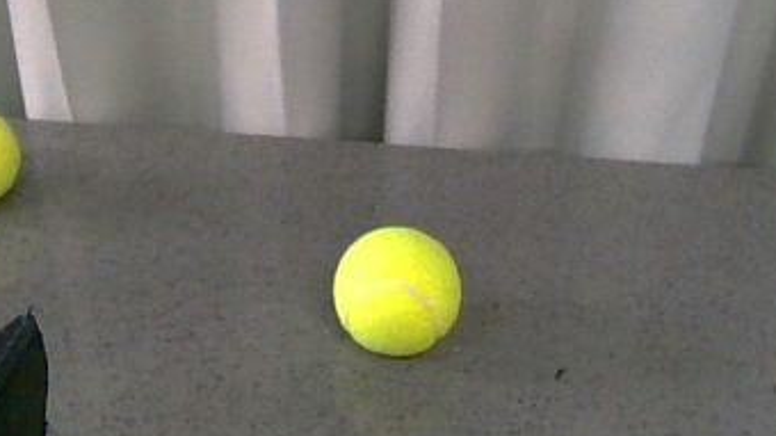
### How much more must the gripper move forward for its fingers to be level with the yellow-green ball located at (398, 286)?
281 millimeters forward.

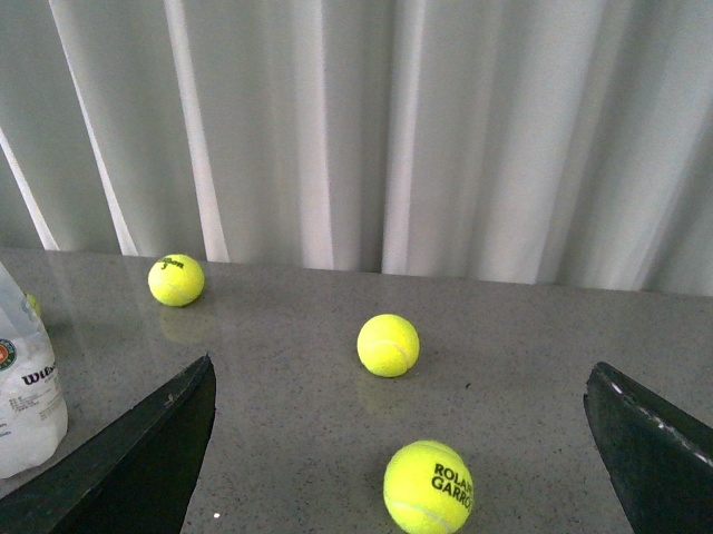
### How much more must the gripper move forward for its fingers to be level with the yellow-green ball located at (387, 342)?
281 millimeters forward.

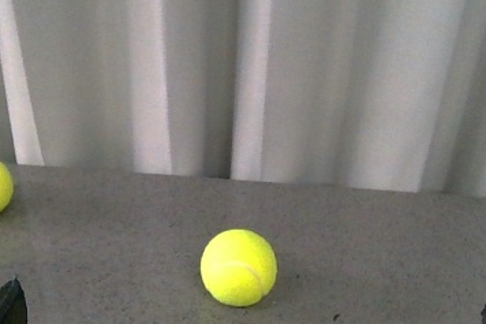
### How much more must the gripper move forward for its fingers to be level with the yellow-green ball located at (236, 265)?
279 millimeters forward.

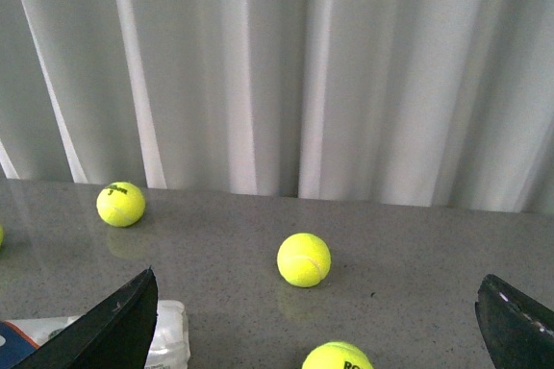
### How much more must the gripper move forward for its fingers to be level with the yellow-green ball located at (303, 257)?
281 millimeters forward.

